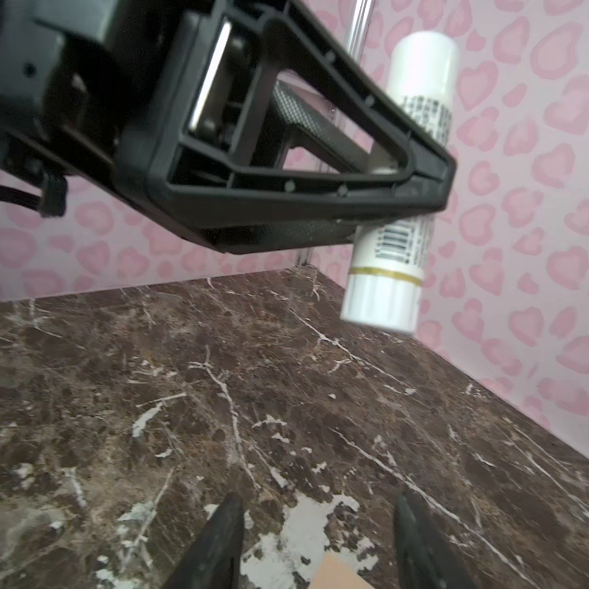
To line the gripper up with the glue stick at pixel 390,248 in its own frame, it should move 1 in to the right and 2 in up.
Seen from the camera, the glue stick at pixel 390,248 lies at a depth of 4 in.
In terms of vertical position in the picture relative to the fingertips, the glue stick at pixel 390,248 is further up.
